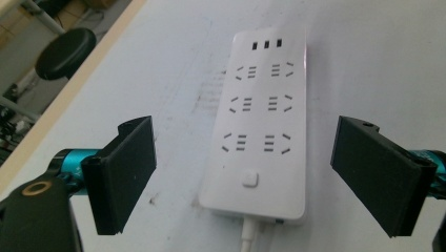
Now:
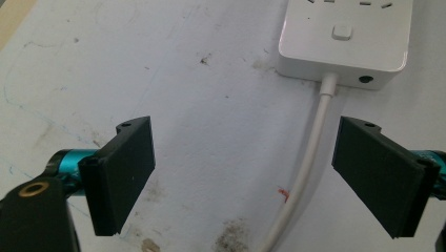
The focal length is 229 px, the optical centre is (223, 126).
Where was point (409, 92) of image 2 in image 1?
[329, 226]
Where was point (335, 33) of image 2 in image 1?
[243, 181]
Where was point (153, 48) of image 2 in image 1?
hidden
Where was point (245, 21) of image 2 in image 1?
[186, 160]
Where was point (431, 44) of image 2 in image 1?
hidden
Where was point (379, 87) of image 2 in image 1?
[300, 223]
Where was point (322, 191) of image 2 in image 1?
out of view
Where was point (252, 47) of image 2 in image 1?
[192, 185]
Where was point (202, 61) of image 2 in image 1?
[150, 201]
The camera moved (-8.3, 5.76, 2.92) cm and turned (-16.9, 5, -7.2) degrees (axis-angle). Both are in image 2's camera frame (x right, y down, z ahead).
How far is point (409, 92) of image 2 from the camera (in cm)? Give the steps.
In image 1: (329, 226)
Lens distortion: small
Corrected for the turn = (329, 226) rotated by (16.9, -5, 7.2) degrees = (290, 161)
Parallax in x = 290 - 409 = -119 px
Pixels from centre = 290 - 223 = 67 px
Depth = (focal length * move right - pixels from centre * move ahead) / parallax = (229 * (-8.3) - 67 * 2.92) / (-119) = (-1900.7 - 195.64) / (-119) = -2096.34 / (-119) = 17.6 cm
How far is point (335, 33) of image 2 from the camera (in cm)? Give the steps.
In image 1: (243, 181)
Lens distortion: small
Corrected for the turn = (243, 181) rotated by (16.9, -5, 7.2) degrees = (220, 113)
Parallax in x = 220 - 335 = -115 px
Pixels from centre = 220 - 223 = -3 px
Depth = (focal length * move right - pixels from centre * move ahead) / parallax = (229 * (-8.3) - (-3) * 2.92) / (-115) = (-1900.7 - (-8.76)) / (-115) = -1891.94 / (-115) = 16.5 cm
